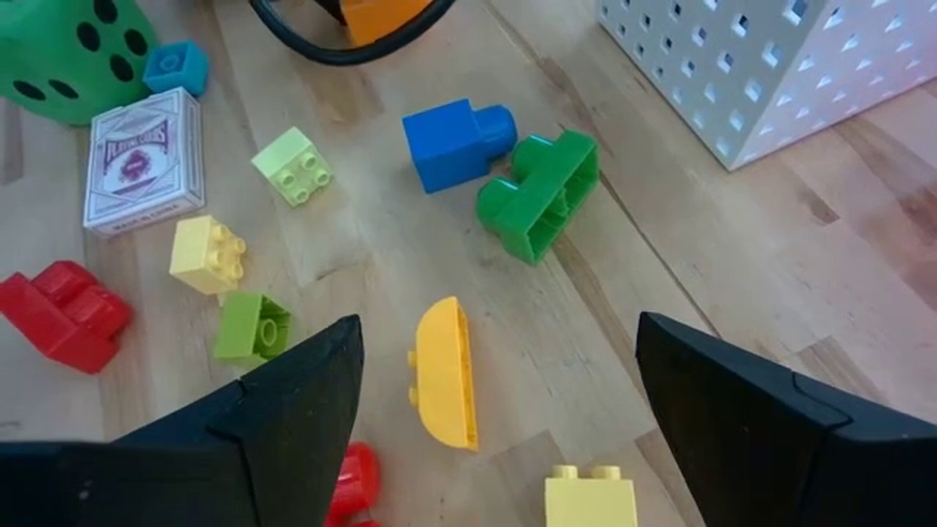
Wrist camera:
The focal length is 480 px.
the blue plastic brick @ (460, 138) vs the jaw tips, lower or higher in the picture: Higher
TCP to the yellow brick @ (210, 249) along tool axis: 13.9 centimeters
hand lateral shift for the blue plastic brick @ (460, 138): Left by 1.5 centimeters
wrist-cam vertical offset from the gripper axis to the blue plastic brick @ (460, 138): Up by 2.8 centimeters
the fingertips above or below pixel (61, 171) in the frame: Below
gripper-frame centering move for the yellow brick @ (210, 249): Left by 14.6 centimeters, down by 2.6 centimeters
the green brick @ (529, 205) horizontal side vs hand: Right
